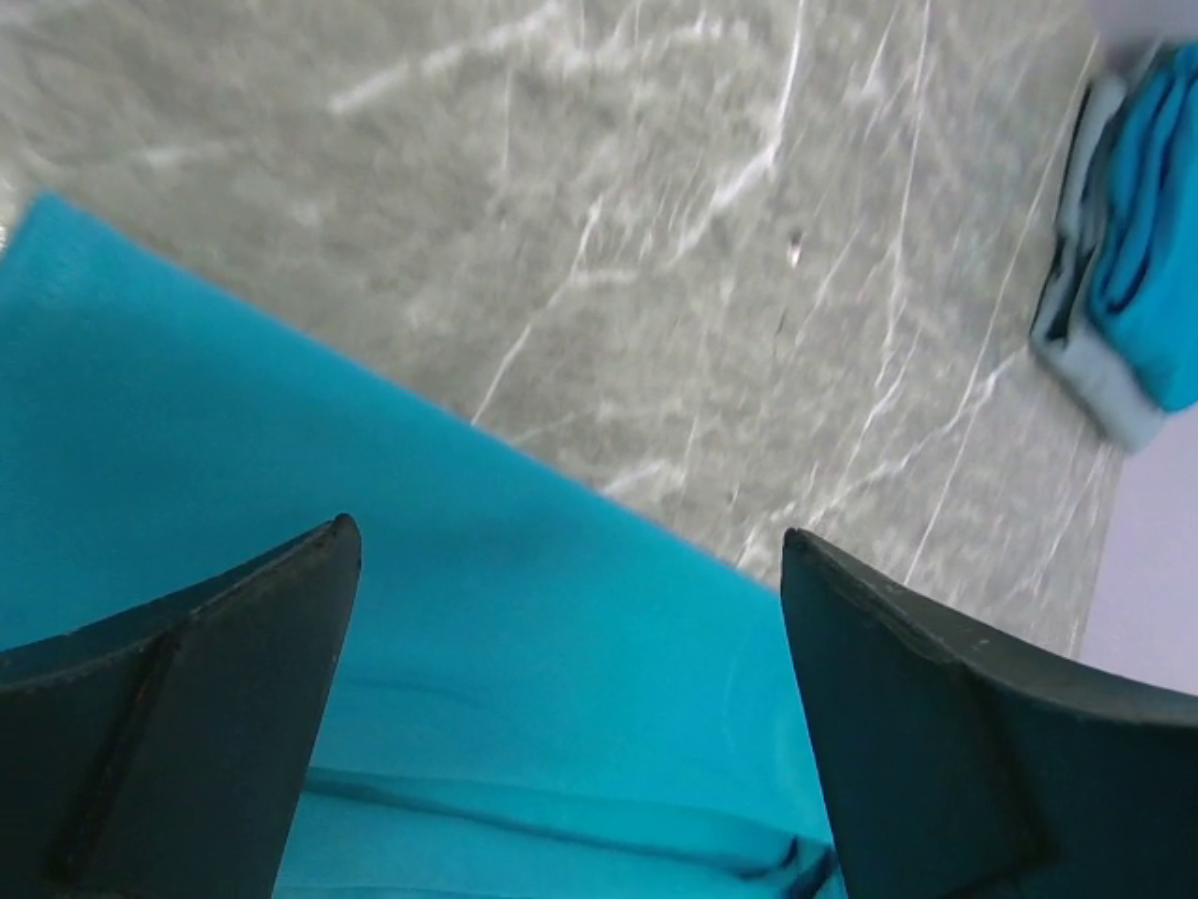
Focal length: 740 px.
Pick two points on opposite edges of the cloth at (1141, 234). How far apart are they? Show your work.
Actual size ≈ 20.1 cm
Endpoints: (1141, 90), (1141, 383)
Apparent size = 383 - 90 = 293 px
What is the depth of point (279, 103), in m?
0.167
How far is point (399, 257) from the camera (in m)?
0.192
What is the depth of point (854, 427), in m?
0.357
